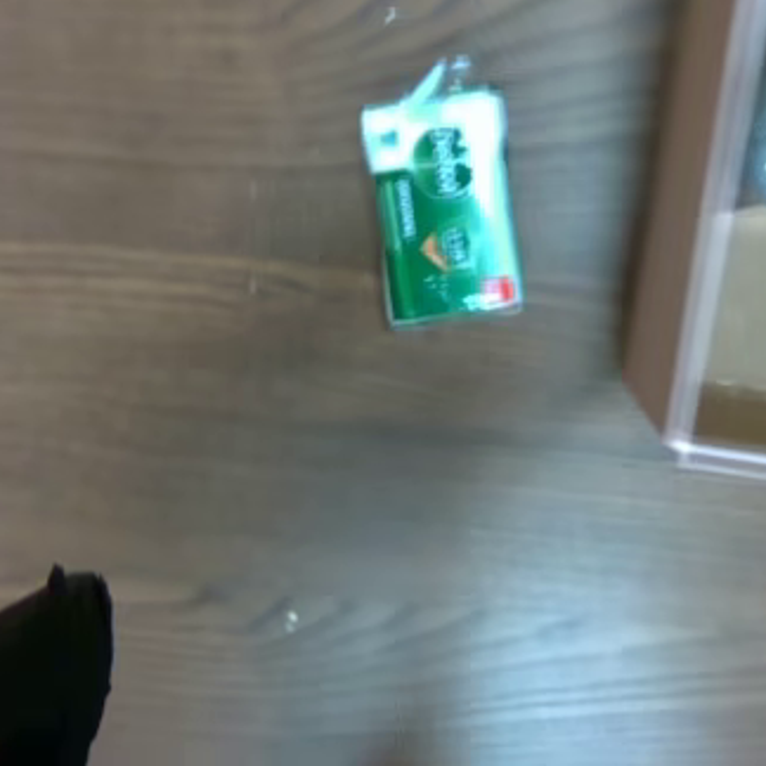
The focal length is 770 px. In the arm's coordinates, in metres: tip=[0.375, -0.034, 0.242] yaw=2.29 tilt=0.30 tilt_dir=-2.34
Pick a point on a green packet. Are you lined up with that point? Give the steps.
Green packet: pixel (436, 135)
Going straight down, the gripper lands at: (486, 329)
Offset right in the picture ≈ -0.020 m
Offset up in the picture ≈ 0.081 m
Picture right, in the arm's axes = (cos(yaw), sin(yaw)) = (cos(2.29), sin(2.29)) = (-0.659, 0.752)
Picture up, in the arm's axes = (-sin(yaw), cos(yaw)) = (-0.752, -0.659)
Move = offset right × picture right + offset up × picture up = -0.020 × (-0.659, 0.752) + 0.081 × (-0.752, -0.659) = (-0.048, -0.068) m
New position = tip + move = (0.375, -0.034) + (-0.048, -0.068) = (0.327, -0.102) m
Distance to move = √((-0.048)² + (-0.068)²) = 0.083 m
Lined up (within 0.02 m)? 0.083 ≥ 0.02, so no
